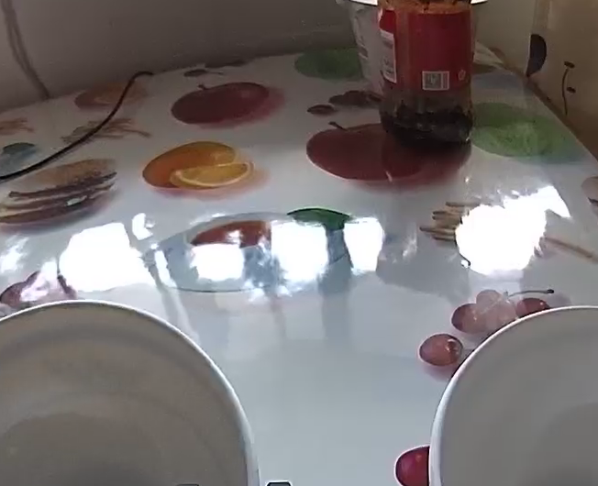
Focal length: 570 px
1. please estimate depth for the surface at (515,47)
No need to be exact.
Measured from the camera, the surface at (515,47) is 0.55 metres away.
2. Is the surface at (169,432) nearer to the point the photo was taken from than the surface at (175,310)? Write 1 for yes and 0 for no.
1
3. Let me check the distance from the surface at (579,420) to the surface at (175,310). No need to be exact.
Going straight from the surface at (579,420) to the surface at (175,310) covers 0.19 metres.
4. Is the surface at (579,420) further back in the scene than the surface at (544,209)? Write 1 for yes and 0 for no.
0
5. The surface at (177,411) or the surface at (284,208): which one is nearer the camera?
Between the surface at (177,411) and the surface at (284,208), the one closer to the camera is the surface at (177,411).
